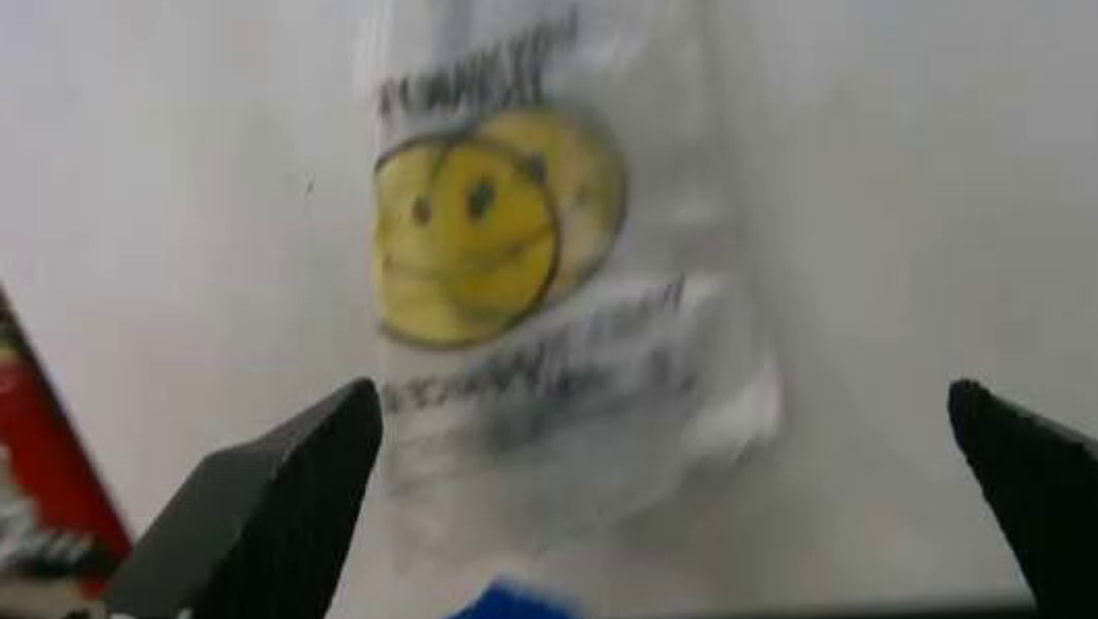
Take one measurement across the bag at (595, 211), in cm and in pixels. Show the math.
Real span ≈ 24.7 cm
Opposite edges: (377, 222), (731, 205)
Apparent span = √((731 − 377)² + (222 − 205)²) = 354 px
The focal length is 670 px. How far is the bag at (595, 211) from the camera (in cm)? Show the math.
Distance = focal length × real span ÷ apparent span = 670 × 24.7 ÷ 354 = 46.7 cm
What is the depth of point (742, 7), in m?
0.447
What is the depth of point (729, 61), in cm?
46.1
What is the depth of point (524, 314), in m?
0.502
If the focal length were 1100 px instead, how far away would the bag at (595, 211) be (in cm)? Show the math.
Distance = focal length × real span ÷ apparent span = 1100 × 24.7 ÷ 354 = 76.8 cm
